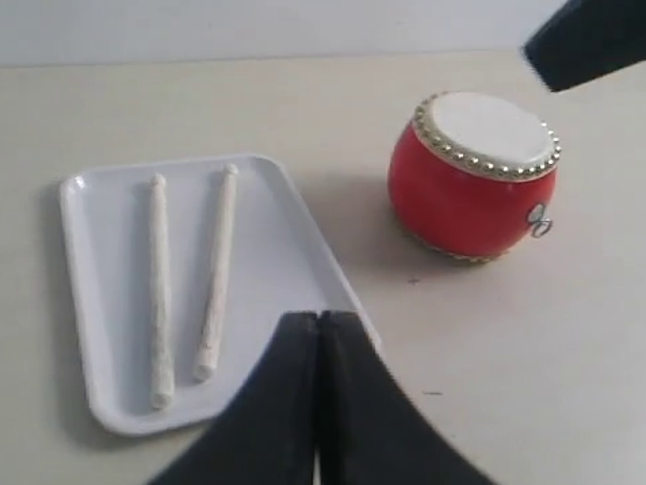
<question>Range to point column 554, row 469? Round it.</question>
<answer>Point column 554, row 469 sits about 43 cm away.</answer>
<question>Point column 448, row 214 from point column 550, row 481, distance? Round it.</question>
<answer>Estimated: 20 cm.</answer>
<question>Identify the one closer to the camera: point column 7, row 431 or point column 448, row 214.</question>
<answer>I'd say point column 7, row 431.</answer>
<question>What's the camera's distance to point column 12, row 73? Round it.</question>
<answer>67 cm or so.</answer>
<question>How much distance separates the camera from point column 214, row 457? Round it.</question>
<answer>About 7 cm.</answer>
